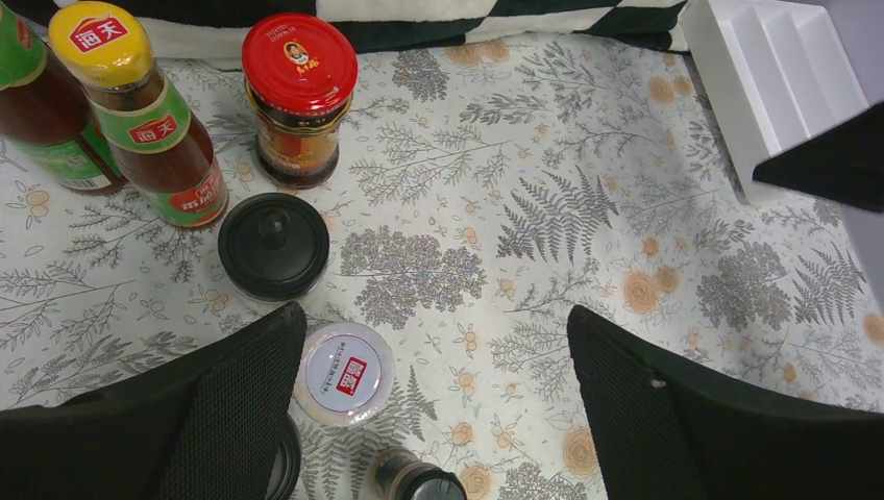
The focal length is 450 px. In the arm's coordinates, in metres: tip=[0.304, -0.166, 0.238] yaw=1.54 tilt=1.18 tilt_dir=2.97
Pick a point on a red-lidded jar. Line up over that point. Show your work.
Red-lidded jar: pixel (299, 54)
Going straight down, the gripper lands at: (369, 345)
Gap right in the image ≈ -0.056 m
Gap up in the image ≈ 0.161 m
Image right, in the arm's axes = (cos(yaw), sin(yaw)) = (cos(1.54), sin(1.54)) = (0.031, 1.000)
Image up, in the arm's axes = (-sin(yaw), cos(yaw)) = (-1.000, 0.031)
Move = gap right × image right + gap up × image up = -0.056 × (0.031, 1.000) + 0.161 × (-1.000, 0.031) = (-0.163, -0.051) m
Goal = tip + move = (0.304, -0.166) + (-0.163, -0.051) = (0.141, -0.217) m
Length of the move = √((-0.163)² + (-0.051)²) = 0.171 m
Lined up to begin with (within 0.02 m)? 0.171 ≥ 0.02, so no
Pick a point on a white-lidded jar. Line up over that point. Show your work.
White-lidded jar: pixel (348, 370)
Going straight down, the gripper lands at: (369, 345)
Gap right in the image ≈ -0.012 m
Gap up in the image ≈ -0.014 m
Image right, in the arm's axes = (cos(yaw), sin(yaw)) = (cos(1.54), sin(1.54)) = (0.031, 1.000)
Image up, in the arm's axes = (-sin(yaw), cos(yaw)) = (-1.000, 0.031)
Move = gap right × image right + gap up × image up = -0.012 × (0.031, 1.000) + (-0.014) × (-1.000, 0.031) = (0.014, -0.012) m
Goal = tip + move = (0.304, -0.166) + (0.014, -0.012) = (0.318, -0.178) m
Length of the move = √(0.014² + (-0.012)²) = 0.018 m
Lined up to begin with (within 0.02 m)? 0.018 < 0.02, so yes
